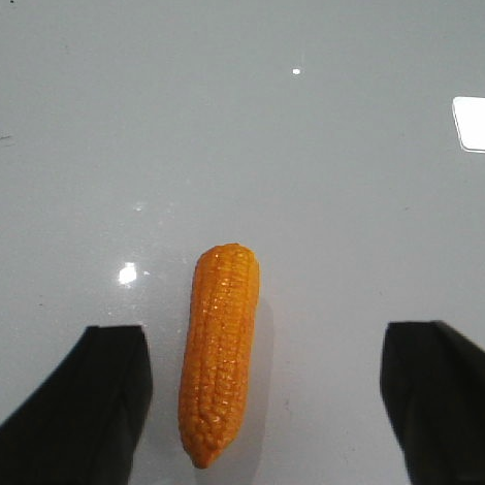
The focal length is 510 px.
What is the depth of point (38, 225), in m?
0.397
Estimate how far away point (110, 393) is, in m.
0.089
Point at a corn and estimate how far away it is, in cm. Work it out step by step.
Position in the image: (226, 281)
Opposite edges: (185, 352), (248, 359)
Apparent size = √((248 - 185)² + (359 - 352)²) = 63 px
True size ≈ 3.8 cm
Depth = focal length × true size / apparent size = 510 × 3.8 / 63 = 30.8 cm
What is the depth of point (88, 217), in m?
0.402
